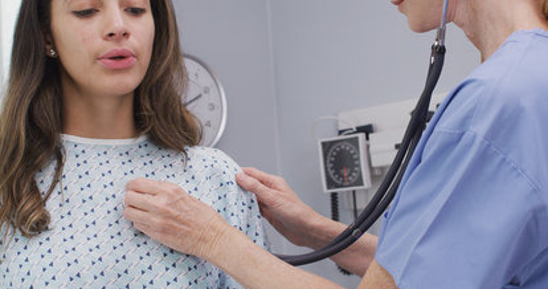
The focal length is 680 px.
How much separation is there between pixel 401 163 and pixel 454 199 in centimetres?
23

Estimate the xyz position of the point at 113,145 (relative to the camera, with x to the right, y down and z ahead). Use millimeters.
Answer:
(-286, 1, 1229)

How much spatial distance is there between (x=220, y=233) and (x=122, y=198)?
0.71 ft

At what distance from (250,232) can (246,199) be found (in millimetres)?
63

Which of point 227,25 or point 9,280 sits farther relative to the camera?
point 227,25

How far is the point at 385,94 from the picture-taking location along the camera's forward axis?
2343mm

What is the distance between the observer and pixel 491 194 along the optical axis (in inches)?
29.9

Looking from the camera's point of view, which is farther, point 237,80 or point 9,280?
point 237,80

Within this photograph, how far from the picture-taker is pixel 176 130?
1.30 metres

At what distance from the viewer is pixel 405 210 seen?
2.72 ft

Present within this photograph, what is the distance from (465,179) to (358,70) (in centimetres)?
170

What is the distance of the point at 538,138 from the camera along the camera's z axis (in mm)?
750

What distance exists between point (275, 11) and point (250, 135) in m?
0.54

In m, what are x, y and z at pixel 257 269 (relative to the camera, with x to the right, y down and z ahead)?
(-0.02, 0.18, 0.98)

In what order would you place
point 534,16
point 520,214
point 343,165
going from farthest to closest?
1. point 343,165
2. point 534,16
3. point 520,214

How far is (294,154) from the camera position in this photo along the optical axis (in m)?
2.71

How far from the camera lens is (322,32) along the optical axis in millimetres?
2597

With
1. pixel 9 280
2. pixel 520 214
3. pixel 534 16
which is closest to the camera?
pixel 520 214

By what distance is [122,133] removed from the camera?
4.12ft

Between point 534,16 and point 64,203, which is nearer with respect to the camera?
point 534,16

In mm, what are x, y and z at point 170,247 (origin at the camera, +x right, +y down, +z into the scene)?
(-166, 165, 1106)

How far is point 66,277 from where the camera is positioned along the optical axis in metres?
1.07

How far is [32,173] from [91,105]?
0.52ft
